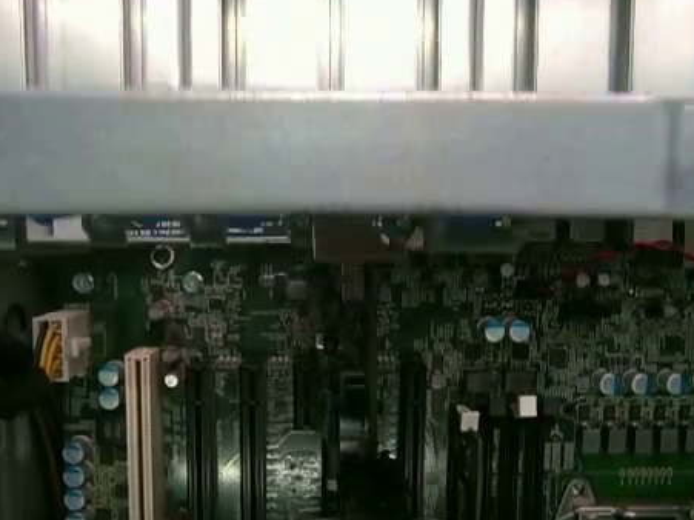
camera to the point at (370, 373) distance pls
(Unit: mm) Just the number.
231

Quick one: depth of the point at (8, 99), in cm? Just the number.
7.9

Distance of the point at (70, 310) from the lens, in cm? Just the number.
22.6

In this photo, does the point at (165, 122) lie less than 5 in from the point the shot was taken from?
Yes

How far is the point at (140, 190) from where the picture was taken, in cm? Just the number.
8.0

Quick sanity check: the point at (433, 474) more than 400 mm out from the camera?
No

